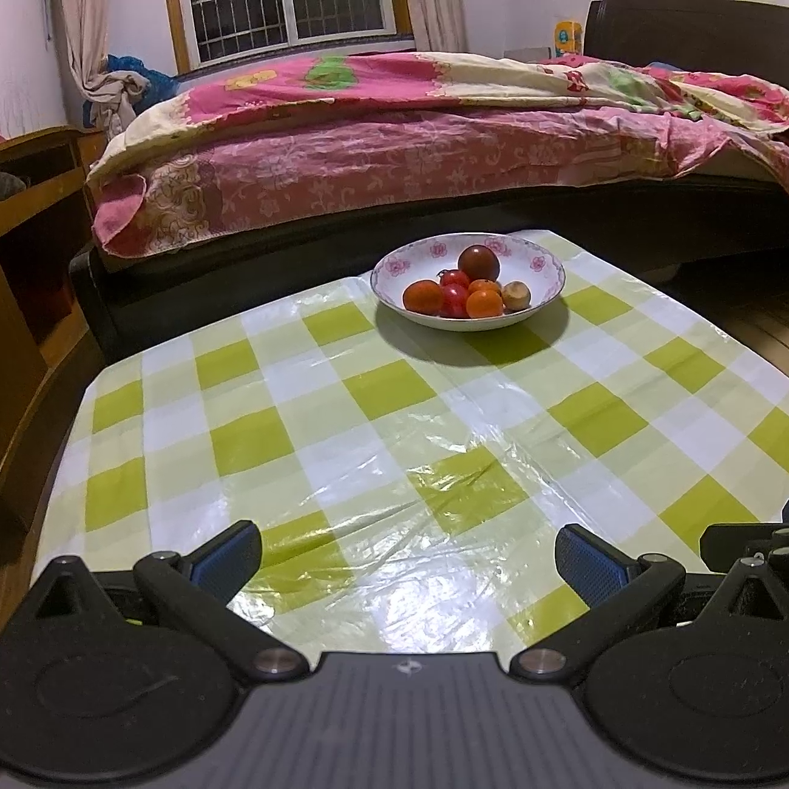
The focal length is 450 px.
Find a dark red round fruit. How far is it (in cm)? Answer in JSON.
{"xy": [479, 261], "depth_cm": 41.3}
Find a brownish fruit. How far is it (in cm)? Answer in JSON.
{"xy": [516, 295], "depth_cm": 38.0}
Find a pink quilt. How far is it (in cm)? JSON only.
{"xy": [405, 139], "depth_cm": 44.1}
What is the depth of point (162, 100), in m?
1.814
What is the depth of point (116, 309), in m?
0.403
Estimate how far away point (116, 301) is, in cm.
40.4
